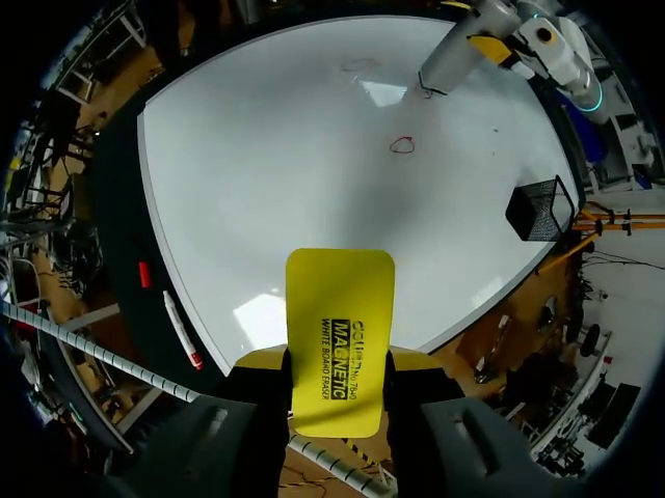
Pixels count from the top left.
[request] the yellow eraser at x=340, y=343 further from lens than the point at x=361, y=222
[reply] No
[request] How much farther off is the point at x=185, y=155 than the point at x=398, y=366? I need it in millimeters. Leave out the unit.
[reply] 149
[request] Which of the point at x=454, y=354 or the point at x=324, y=200 is the shorter distance from the camera?
[reply] point at x=324, y=200
[request] For this image, determine the depth of the point at x=432, y=302. I need it in millimeters. Leave out the unit.
[reply] 267
